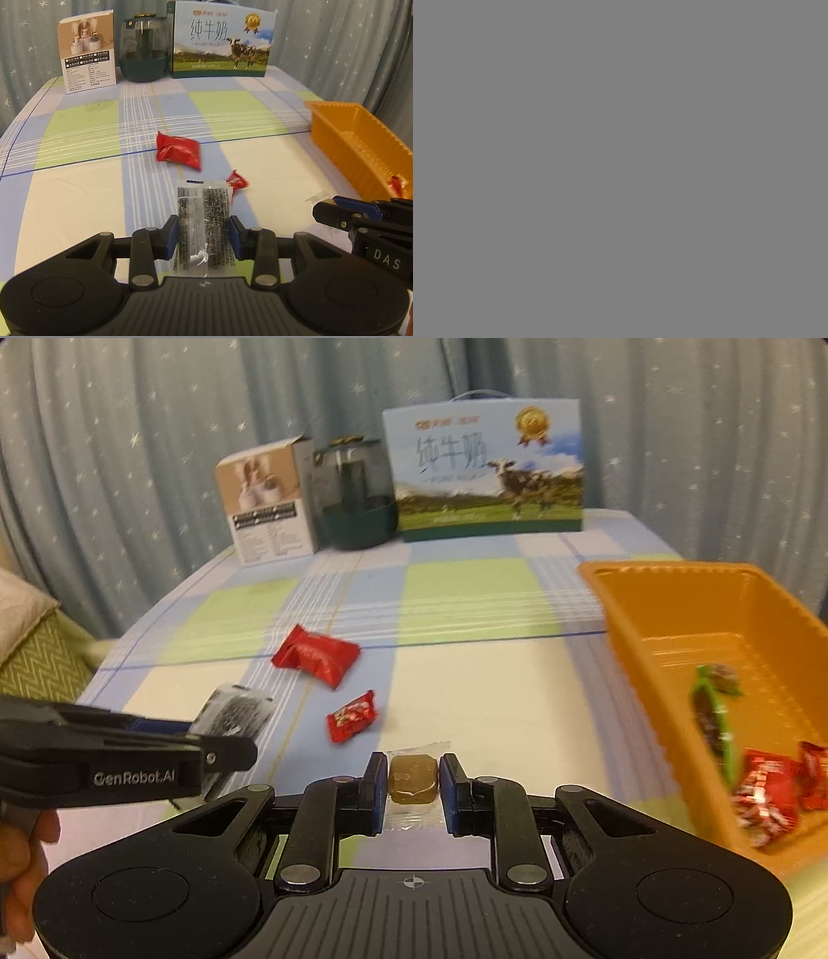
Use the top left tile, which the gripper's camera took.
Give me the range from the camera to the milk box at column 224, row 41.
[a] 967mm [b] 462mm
[b] 462mm
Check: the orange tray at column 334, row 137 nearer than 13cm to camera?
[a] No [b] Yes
[a] No
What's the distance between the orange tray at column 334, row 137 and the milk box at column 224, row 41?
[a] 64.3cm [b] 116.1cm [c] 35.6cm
[c] 35.6cm
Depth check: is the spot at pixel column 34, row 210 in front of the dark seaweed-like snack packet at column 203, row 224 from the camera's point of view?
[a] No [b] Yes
[a] No
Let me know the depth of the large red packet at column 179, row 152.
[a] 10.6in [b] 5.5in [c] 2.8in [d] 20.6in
[a] 10.6in
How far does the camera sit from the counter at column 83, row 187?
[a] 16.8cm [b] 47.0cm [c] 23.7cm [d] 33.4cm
[c] 23.7cm
